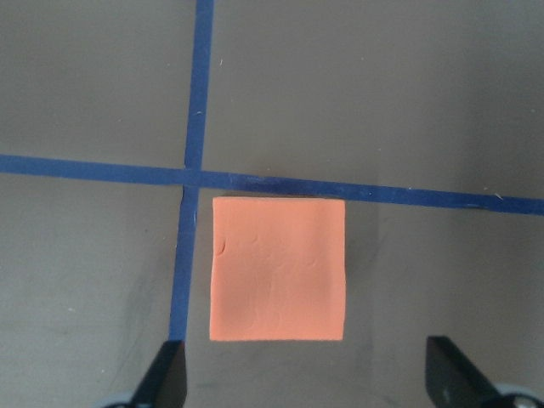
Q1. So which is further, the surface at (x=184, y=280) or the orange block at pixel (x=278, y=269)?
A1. surface at (x=184, y=280)

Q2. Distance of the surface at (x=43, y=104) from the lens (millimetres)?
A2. 215

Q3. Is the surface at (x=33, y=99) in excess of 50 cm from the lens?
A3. no

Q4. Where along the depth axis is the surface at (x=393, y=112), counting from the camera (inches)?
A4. 9.0

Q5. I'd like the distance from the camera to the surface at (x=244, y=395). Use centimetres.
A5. 22.7

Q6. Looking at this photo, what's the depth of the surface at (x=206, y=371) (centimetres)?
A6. 22.5

